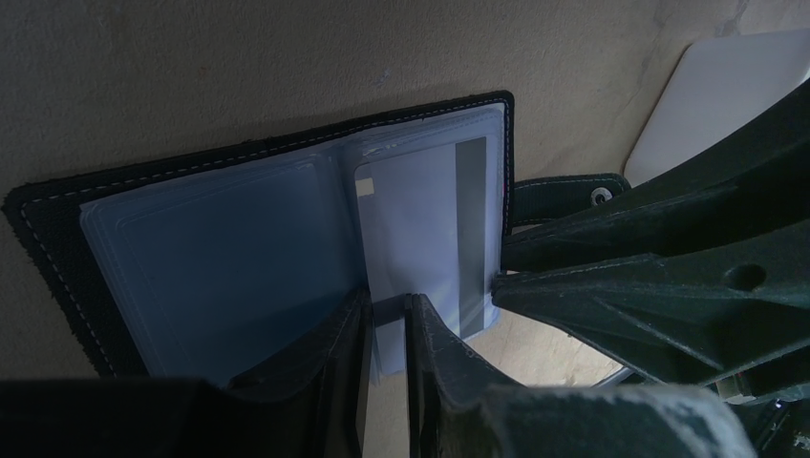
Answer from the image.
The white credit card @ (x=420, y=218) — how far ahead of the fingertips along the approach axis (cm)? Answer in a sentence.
The approach depth from the fingertips to the white credit card @ (x=420, y=218) is about 1.7 cm.
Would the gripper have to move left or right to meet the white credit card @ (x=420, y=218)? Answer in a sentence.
To reach the white credit card @ (x=420, y=218), the hand has to go right.
